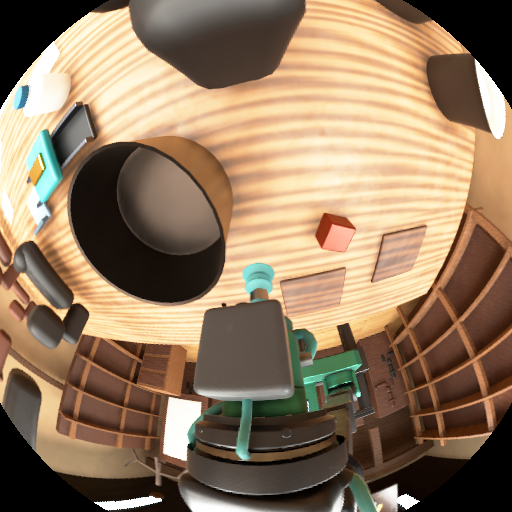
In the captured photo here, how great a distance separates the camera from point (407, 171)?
0.258 metres

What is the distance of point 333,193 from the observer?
30.5 centimetres

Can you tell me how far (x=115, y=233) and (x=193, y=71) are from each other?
0.335 m

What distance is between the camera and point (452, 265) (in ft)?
3.521

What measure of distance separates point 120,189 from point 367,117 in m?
0.494

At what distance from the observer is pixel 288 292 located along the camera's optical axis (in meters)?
0.463

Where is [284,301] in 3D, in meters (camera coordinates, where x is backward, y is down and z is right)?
(-0.490, 0.129, 0.081)

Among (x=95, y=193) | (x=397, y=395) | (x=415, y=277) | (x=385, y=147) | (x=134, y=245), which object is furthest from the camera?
(x=397, y=395)

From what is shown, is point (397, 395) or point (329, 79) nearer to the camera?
point (329, 79)

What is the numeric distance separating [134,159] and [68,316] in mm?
680

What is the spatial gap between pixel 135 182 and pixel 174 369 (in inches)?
124.62

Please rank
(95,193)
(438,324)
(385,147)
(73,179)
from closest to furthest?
(73,179) < (95,193) < (385,147) < (438,324)

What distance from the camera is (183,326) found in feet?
1.988

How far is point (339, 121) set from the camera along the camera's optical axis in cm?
21.7

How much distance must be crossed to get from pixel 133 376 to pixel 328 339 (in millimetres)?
3633

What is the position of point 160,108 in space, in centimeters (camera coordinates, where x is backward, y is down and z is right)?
(-19.3, -24.6, -15.9)

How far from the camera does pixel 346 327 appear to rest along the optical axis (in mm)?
1100

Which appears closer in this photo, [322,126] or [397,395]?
[322,126]

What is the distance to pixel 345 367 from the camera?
686 mm

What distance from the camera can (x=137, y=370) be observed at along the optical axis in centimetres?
232.1

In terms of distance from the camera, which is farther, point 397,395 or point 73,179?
point 397,395

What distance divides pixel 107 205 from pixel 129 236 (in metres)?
0.092

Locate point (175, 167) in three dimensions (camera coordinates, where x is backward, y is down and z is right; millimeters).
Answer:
(-262, -155, -141)
